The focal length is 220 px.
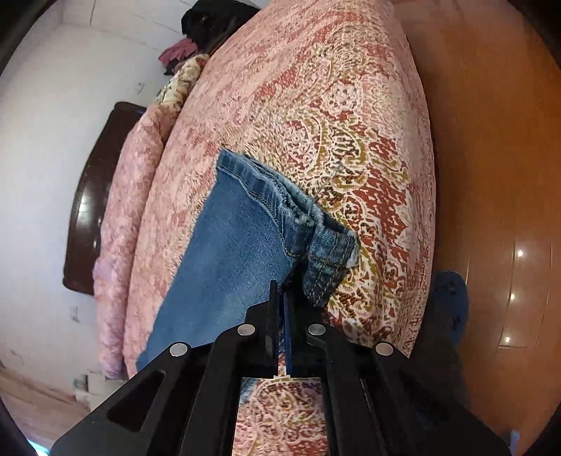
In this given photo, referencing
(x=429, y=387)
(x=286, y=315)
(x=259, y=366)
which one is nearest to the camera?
(x=429, y=387)

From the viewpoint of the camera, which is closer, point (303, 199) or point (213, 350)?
point (213, 350)

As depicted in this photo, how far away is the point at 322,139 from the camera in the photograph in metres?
0.131

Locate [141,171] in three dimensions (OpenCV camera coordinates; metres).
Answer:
(-0.595, -0.281, 0.757)

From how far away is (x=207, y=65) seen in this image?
954 mm

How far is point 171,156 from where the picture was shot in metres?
0.595

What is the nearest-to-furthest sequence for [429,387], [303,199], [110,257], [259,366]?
1. [429,387]
2. [259,366]
3. [303,199]
4. [110,257]

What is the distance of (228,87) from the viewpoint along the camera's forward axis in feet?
1.274

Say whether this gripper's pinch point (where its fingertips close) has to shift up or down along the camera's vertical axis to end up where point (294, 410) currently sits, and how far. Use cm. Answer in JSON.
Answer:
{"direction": "down", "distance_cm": 6.6}

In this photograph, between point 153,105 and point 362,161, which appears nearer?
point 362,161

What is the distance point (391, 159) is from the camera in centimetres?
10.4

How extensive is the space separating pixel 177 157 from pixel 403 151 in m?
0.566

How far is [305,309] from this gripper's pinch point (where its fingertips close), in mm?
34

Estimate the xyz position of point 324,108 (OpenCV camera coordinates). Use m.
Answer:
(0.032, -0.094, 0.136)

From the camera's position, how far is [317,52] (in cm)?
16.5

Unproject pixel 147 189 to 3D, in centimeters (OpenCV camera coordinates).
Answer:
(-55.3, -19.7, 76.2)

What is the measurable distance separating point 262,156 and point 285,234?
0.095 m

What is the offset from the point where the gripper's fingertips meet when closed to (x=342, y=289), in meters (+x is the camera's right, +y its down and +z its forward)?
(0.029, -0.010, -0.026)

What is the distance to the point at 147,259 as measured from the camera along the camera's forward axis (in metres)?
0.461

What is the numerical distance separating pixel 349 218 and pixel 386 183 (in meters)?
0.028

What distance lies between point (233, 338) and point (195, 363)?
1.8 centimetres

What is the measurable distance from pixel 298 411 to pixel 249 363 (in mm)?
69

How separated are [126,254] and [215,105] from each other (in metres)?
0.681

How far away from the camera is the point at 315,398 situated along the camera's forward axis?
0.307 feet

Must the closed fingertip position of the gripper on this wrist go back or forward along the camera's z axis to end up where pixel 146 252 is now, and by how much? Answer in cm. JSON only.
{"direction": "forward", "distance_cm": 36.0}

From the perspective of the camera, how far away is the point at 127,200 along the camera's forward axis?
0.753 m
